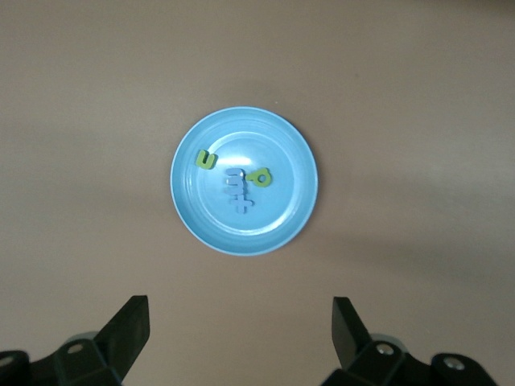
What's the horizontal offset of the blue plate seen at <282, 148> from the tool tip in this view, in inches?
1.6 in right, approximately.

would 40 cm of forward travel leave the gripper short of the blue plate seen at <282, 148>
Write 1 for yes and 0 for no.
0

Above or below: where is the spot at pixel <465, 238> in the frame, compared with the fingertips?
The spot at pixel <465, 238> appears above the fingertips in the frame.

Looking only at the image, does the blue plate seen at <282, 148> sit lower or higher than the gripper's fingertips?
The blue plate seen at <282, 148> is higher in the image.

